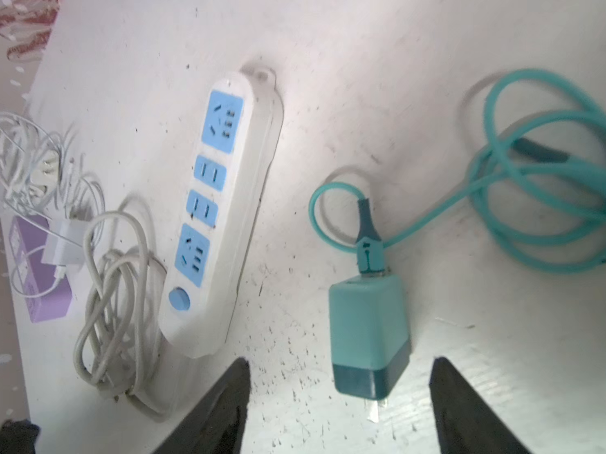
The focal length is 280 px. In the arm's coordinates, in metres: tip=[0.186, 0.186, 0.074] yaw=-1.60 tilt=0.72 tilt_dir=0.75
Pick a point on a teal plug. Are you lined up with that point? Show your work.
Teal plug: at (369, 324)
Spot straight below the gripper: (372, 341)
Error right in the image ≈ -0.001 m
Error up in the image ≈ 0.006 m
Image right, in the arm's axes = (cos(yaw), sin(yaw)) = (cos(-1.60), sin(-1.60)) = (-0.029, -1.000)
Image up, in the arm's axes = (-sin(yaw), cos(yaw)) = (1.000, -0.029)
Move = error right × image right + error up × image up = -0.001 × (-0.029, -1.000) + 0.006 × (1.000, -0.029) = (0.006, 0.001) m
Target = tip + move = (0.186, 0.186) + (0.006, 0.001) = (0.192, 0.187) m
Distance to move = √(0.006² + 0.001²) = 0.006 m
Lined up (within 0.02 m)? 0.006 < 0.02, so yes
